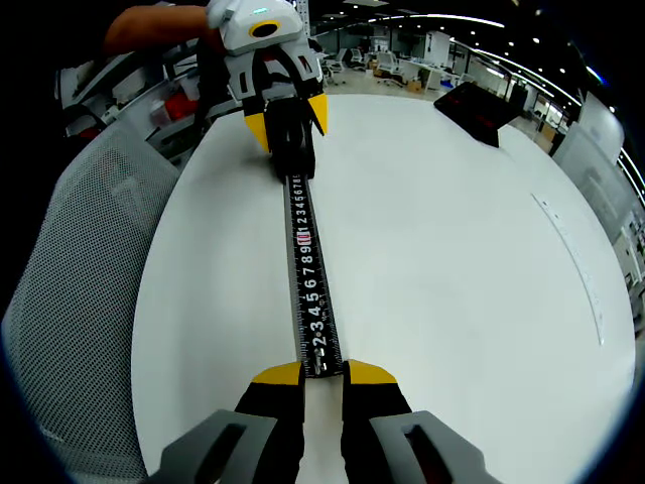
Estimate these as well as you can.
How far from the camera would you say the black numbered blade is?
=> about 11.6 cm
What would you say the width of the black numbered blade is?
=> about 2.5 cm
